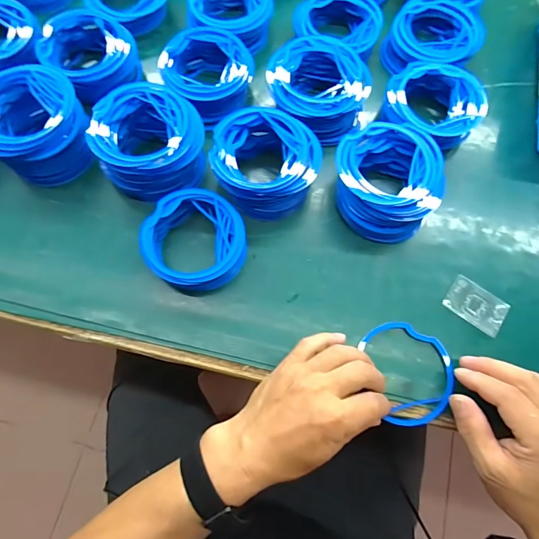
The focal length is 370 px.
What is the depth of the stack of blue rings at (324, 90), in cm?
42.9
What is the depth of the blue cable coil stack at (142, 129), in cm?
40.1
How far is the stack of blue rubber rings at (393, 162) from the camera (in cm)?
39.5
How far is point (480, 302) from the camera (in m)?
0.38
